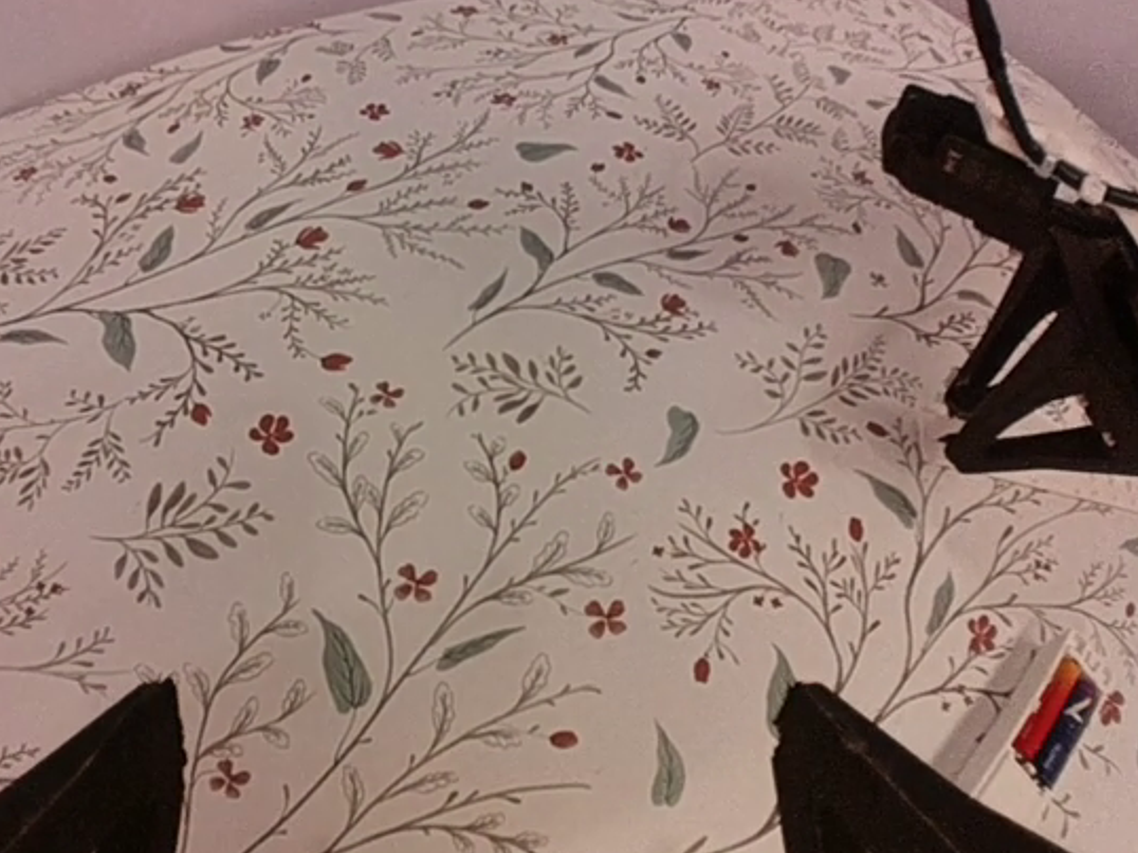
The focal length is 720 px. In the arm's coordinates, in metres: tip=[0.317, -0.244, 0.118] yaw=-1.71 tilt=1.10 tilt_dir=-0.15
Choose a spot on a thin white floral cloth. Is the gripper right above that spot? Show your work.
Thin white floral cloth: at (430, 377)
Where the gripper would land: (467, 789)
Error right in the picture: about -0.016 m
Error up in the picture: about 0.149 m
Picture right, in the arm's axes = (cos(yaw), sin(yaw)) = (cos(-1.71), sin(-1.71)) = (-0.139, -0.990)
Picture up, in the arm's axes = (-sin(yaw), cos(yaw)) = (0.990, -0.139)
Move = error right * picture right + error up * picture up = -0.016 * (-0.139, -0.990) + 0.149 * (0.990, -0.139) = (0.150, -0.005) m
Goal = tip + move = (0.317, -0.244) + (0.150, -0.005) = (0.467, -0.249) m
Distance to move = sqrt(0.150^2 + (-0.005)^2) = 0.150 m
Lined up (within 0.02 m)? 0.150 >= 0.02, so no
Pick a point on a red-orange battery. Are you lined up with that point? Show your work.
Red-orange battery: at (1056, 695)
Where the gripper would land: (467, 789)
Error right in the picture: about 0.199 m
Error up in the picture: about 0.003 m
Picture right, in the arm's axes = (cos(yaw), sin(yaw)) = (cos(-1.71), sin(-1.71)) = (-0.139, -0.990)
Picture up, in the arm's axes = (-sin(yaw), cos(yaw)) = (0.990, -0.139)
Move = error right * picture right + error up * picture up = 0.199 * (-0.139, -0.990) + 0.003 * (0.990, -0.139) = (-0.025, -0.197) m
Goal = tip + move = (0.317, -0.244) + (-0.025, -0.197) = (0.292, -0.441) m
Distance to move = sqrt((-0.025)^2 + (-0.197)^2) = 0.199 m
Lined up (within 0.02 m)? 0.199 >= 0.02, so no
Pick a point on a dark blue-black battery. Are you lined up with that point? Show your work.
Dark blue-black battery: at (1050, 758)
Where the gripper would land: (467, 789)
Error right in the picture: about 0.188 m
Error up in the picture: about -0.018 m (measured parallel to the ground, though from here the point appears above the landing spot)
Picture right, in the arm's axes = (cos(yaw), sin(yaw)) = (cos(-1.71), sin(-1.71)) = (-0.139, -0.990)
Picture up, in the arm's axes = (-sin(yaw), cos(yaw)) = (0.990, -0.139)
Move = error right * picture right + error up * picture up = 0.188 * (-0.139, -0.990) + (-0.018) * (0.990, -0.139) = (-0.044, -0.184) m
Goal = tip + move = (0.317, -0.244) + (-0.044, -0.184) = (0.273, -0.428) m
Distance to move = sqrt((-0.044)^2 + (-0.184)^2) = 0.189 m
Lined up (within 0.02 m)? 0.189 >= 0.02, so no
